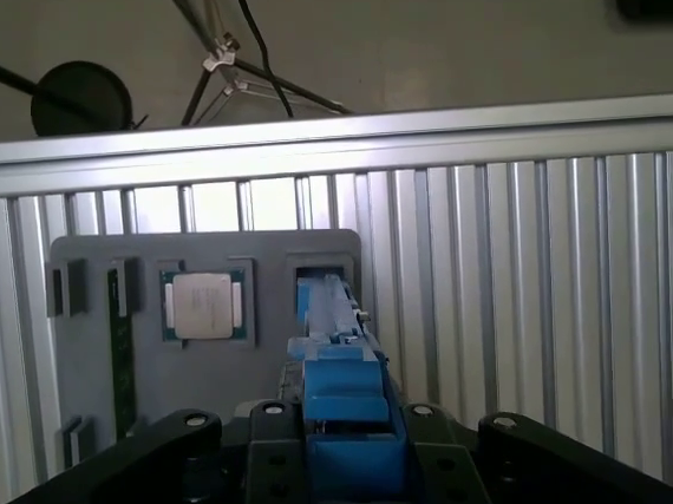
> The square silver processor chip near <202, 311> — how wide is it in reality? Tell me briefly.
Width-wise, the square silver processor chip near <202, 311> comes in at 4.3 centimetres.
